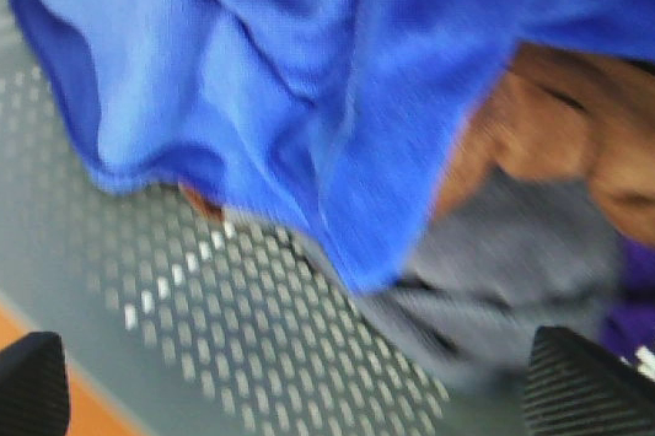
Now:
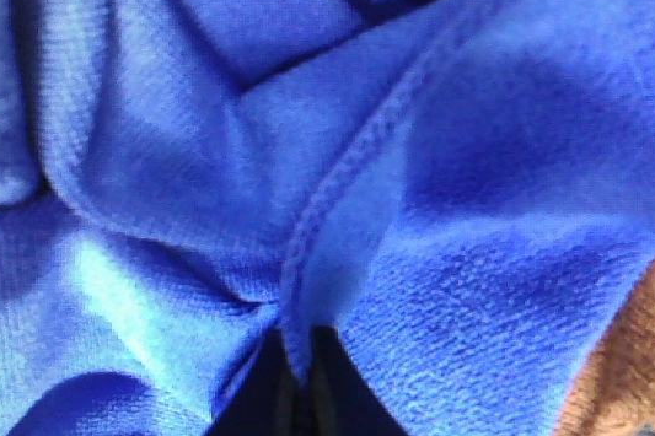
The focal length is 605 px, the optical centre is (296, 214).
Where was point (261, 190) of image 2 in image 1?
[312, 15]
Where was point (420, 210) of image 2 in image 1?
[390, 36]
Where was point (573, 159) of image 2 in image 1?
[463, 9]
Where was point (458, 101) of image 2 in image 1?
out of view
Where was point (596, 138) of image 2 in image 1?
out of view
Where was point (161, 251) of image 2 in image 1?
[255, 52]
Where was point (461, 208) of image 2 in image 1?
[410, 35]
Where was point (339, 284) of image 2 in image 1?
[345, 77]
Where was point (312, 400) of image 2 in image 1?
on the gripper
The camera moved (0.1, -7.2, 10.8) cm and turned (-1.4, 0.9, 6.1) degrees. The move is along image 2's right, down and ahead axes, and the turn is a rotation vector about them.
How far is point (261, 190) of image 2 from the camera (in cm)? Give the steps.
Same point in image 1: (312, 15)
Lens distortion: small
Corrected for the turn = (312, 15) rotated by (1.4, -0.9, -6.1) degrees = (280, -2)
Parallax in y = -2 - 190 = -192 px
Pixels from centre = -2 - 214 = -216 px
Depth = (focal length * move down - pixels from centre * move ahead) / parallax = (605 * (-7.2) - (-216) * 10.8) / (-192) = (-4356 - (-2332.8)) / (-192) = -2023.2 / (-192) = 10.5 cm
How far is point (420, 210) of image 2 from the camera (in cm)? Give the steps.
Same point in image 1: (390, 36)
Lens distortion: small
Corrected for the turn = (390, 36) rotated by (1.4, -0.9, -6.1) degrees = (361, 12)
Parallax in y = 12 - 210 = -198 px
Pixels from centre = 12 - 214 = -202 px
Depth = (focal length * move down - pixels from centre * move ahead) / parallax = (605 * (-7.2) - (-202) * 10.8) / (-198) = (-4356 - (-2181.6)) / (-198) = -2174.4 / (-198) = 11.0 cm
